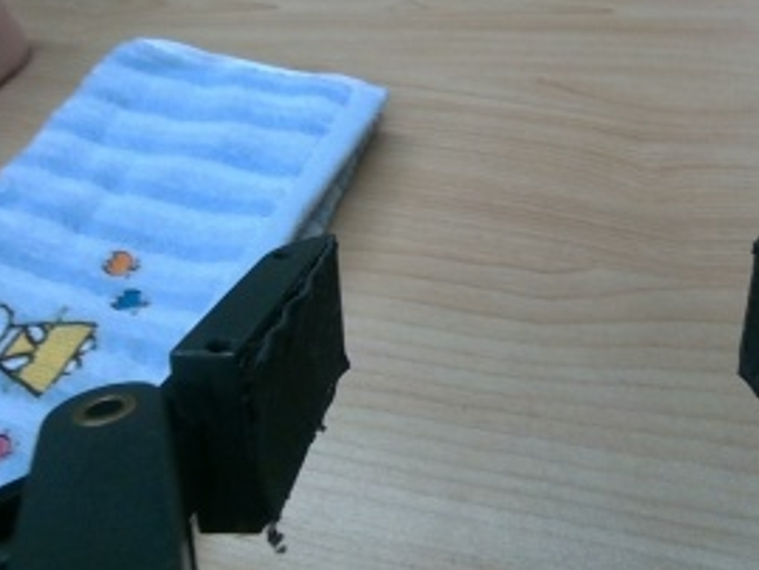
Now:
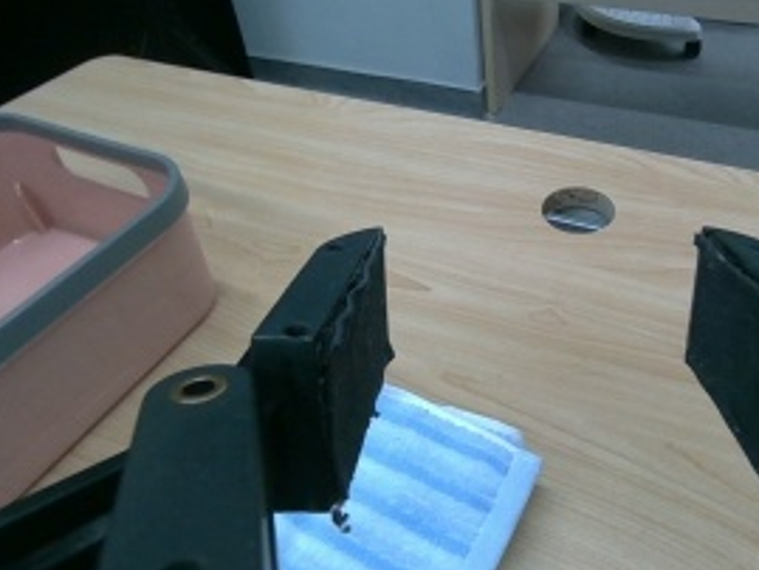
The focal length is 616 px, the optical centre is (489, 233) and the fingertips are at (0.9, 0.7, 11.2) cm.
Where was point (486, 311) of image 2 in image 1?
[342, 13]
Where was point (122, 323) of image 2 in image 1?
out of view
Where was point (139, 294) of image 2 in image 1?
out of view
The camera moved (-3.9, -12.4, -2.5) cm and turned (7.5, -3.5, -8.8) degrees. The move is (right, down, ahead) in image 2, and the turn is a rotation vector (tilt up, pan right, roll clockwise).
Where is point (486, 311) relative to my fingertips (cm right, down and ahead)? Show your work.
Match in image 1: (342, 13)
Lens distortion: small
With the camera's turn undone = (342, 13) rotated by (-7.5, 3.5, 8.8) degrees = (413, 86)
Parallax in y = 86 - 311 = -225 px
Pixels from centre = 86 - 233 = -147 px
Depth = (focal length * move down - pixels from centre * move ahead) / parallax = (616 * (-12.4) - (-147) * (-2.5)) / (-225) = (-7638.4 - 367.5) / (-225) = -8005.9 / (-225) = 35.6 cm
Right of the camera = (x - centre x) * depth / focal length = (486 - 489) * 35.6 / 616 = -0.2 cm
Down from the camera = (y - centre y) * depth / focal length = (311 - 233) * 35.6 / 616 = 4.5 cm
Offset = (right, down, depth) - fingertips = (-0.2, 4.5, 35.6) - (0.9, 0.7, 11.2) = (-1.1, 3.8, 24.4) cm
Between the fingers? no
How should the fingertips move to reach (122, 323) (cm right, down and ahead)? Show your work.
Match in image 1: out of view, so can't triangulate
Depth: about 30.0 cm
Right of the camera: about -18.1 cm
Down from the camera: about 4.4 cm
Offset = (right, down, depth) - fingertips = (-18.1, 4.4, 30.0) - (0.9, 0.7, 11.2) = (-19.0, 3.7, 18.8) cm
Between the fingers? no
